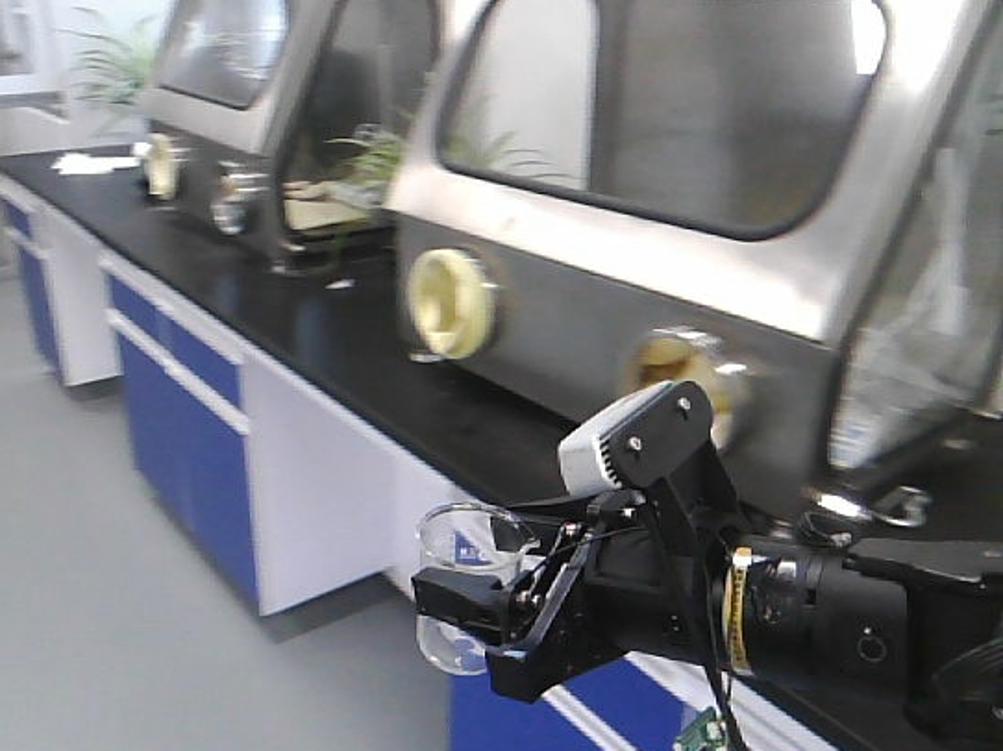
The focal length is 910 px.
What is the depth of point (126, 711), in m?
1.771
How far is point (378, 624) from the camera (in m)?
2.034
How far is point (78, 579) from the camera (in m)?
2.280
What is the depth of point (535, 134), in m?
1.907
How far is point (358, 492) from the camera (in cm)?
199.4
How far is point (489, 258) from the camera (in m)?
1.216
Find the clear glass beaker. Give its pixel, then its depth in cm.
(506, 537), 48.3 cm
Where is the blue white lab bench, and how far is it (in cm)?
(298, 411), 181.8 cm
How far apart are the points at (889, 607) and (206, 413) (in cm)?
165.7
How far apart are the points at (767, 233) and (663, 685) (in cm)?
46.3
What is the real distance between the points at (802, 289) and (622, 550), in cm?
58.7
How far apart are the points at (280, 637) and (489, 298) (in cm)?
107.1
